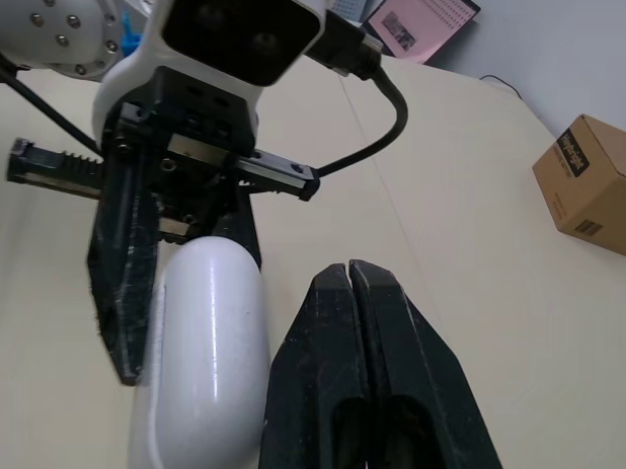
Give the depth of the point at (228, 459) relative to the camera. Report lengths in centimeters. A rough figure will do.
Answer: 6
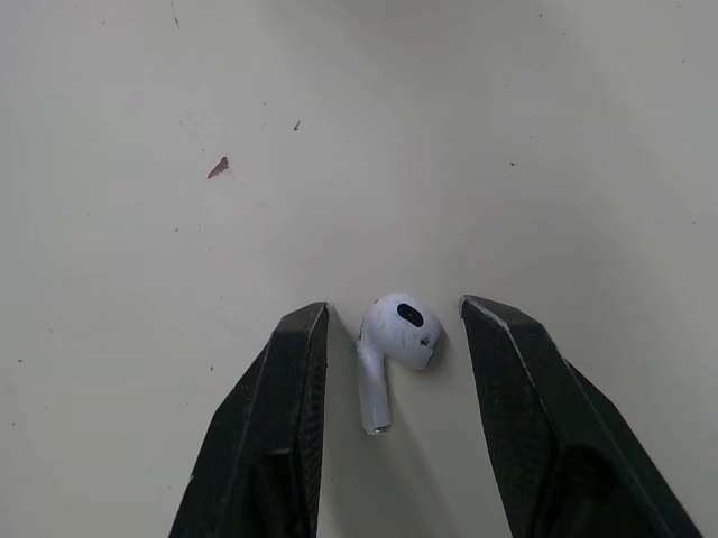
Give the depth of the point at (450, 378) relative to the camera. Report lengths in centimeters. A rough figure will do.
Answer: 10
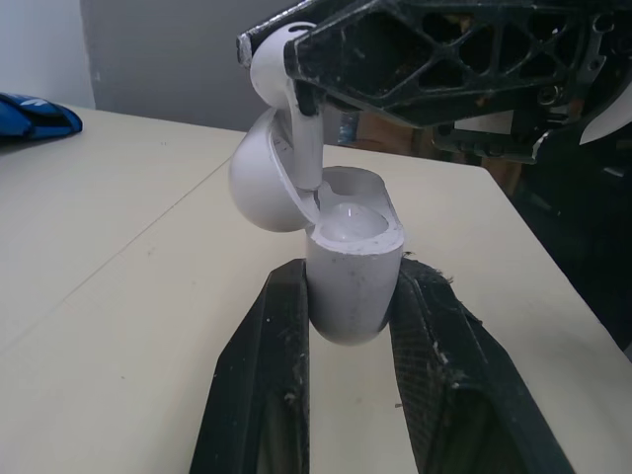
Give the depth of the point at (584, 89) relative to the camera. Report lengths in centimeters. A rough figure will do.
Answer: 9
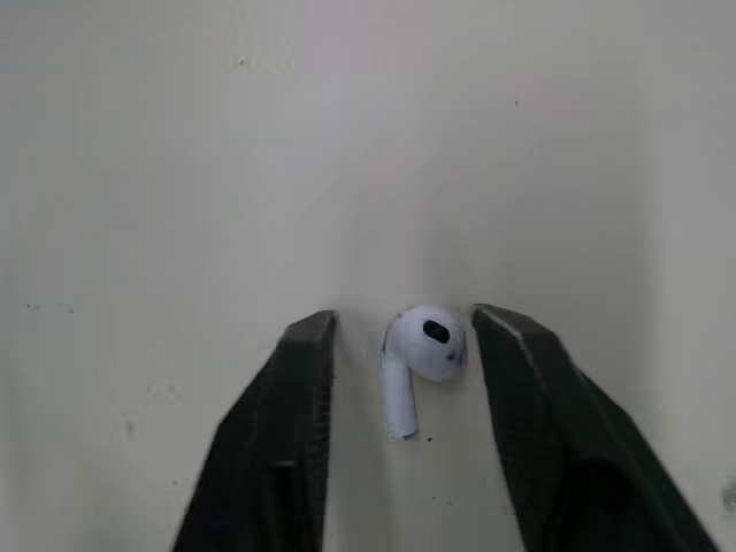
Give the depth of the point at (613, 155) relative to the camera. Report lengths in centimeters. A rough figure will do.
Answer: 10
